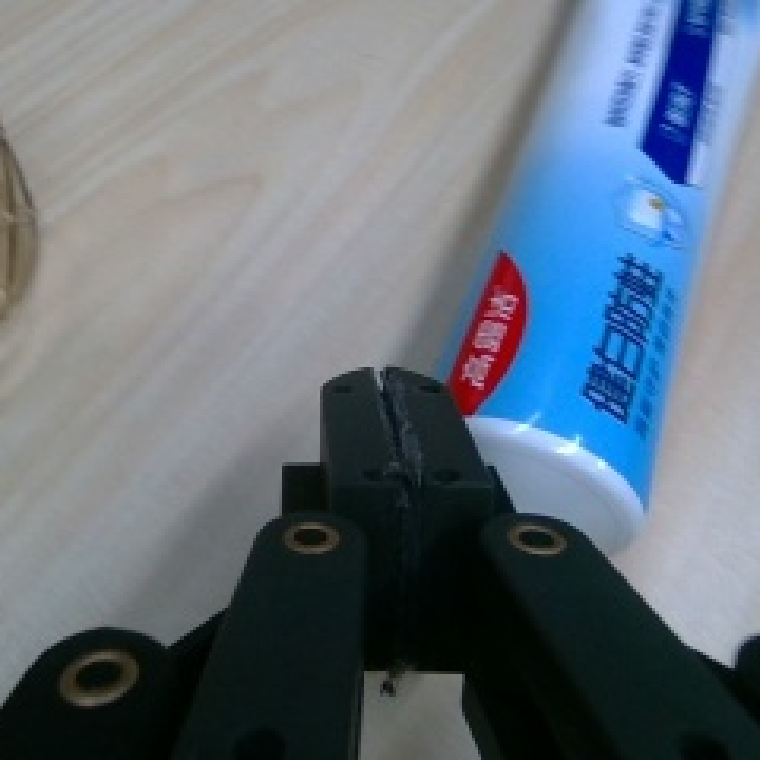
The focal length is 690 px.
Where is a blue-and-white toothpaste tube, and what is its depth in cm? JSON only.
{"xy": [558, 356], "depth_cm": 11.5}
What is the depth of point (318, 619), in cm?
5.9
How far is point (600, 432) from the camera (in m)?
0.109
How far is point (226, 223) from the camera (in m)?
0.156
